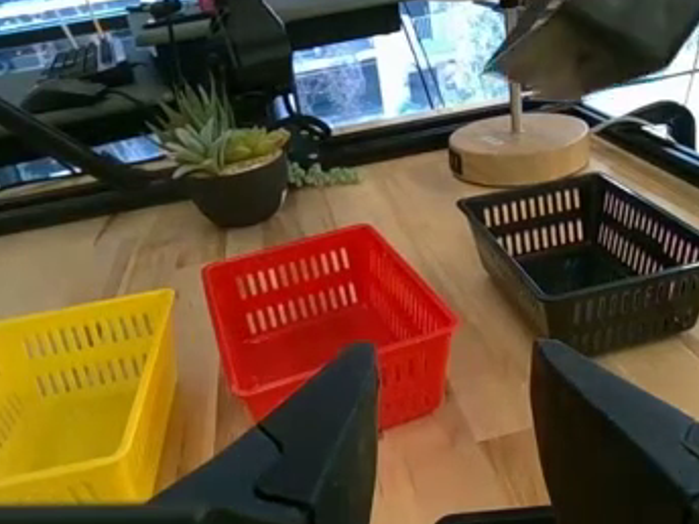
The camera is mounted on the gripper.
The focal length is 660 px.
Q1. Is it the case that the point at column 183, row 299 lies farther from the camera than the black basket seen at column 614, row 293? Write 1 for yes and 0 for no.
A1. 1

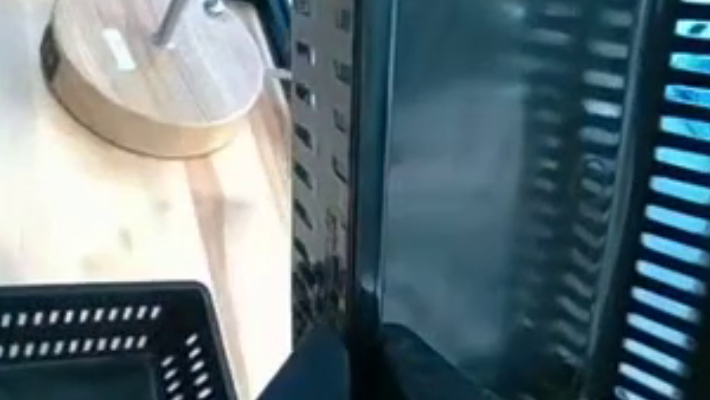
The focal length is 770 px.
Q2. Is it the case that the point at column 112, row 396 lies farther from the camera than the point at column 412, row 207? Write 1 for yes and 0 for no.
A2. 1

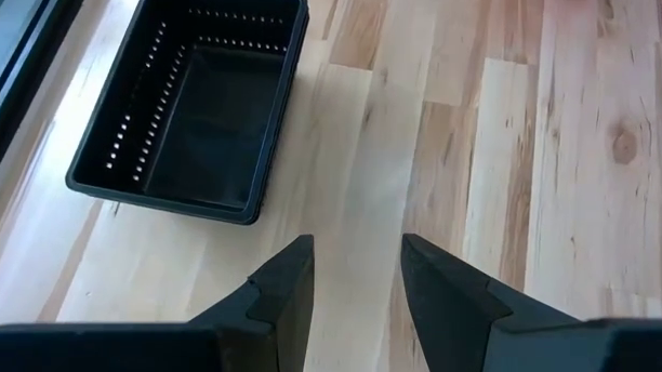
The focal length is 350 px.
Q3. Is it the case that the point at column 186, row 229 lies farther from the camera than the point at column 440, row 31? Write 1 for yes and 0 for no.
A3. 0

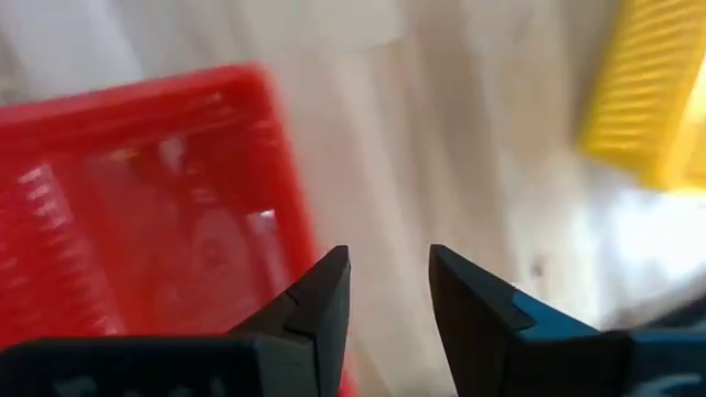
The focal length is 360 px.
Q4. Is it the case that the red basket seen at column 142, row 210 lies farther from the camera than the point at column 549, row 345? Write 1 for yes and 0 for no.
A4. 1

